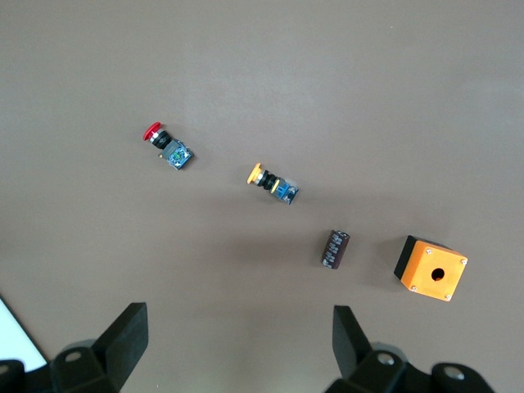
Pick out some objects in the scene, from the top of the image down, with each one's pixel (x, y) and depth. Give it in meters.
1. black cylindrical capacitor: [336, 244]; 0.527 m
2. yellow push button switch: [424, 267]; 0.494 m

